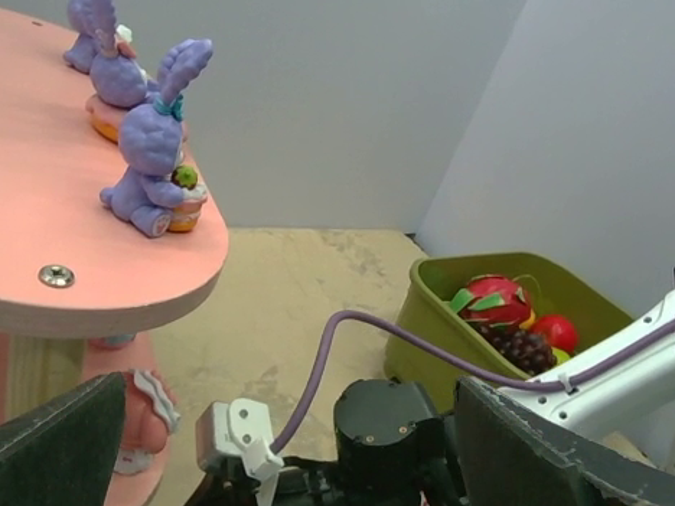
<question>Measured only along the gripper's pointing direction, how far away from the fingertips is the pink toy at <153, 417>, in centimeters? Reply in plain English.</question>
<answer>Along the tool axis, the pink toy at <153, 417> sits beyond the tool tip by 8.3 cm.</answer>
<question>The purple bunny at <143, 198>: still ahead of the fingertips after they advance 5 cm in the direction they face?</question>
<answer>Yes.</answer>
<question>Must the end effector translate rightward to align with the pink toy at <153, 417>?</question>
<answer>No.</answer>
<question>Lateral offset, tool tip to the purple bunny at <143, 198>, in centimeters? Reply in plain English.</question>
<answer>With respect to the gripper tips, the lateral displacement of the purple bunny at <143, 198> is 7.3 cm left.</answer>
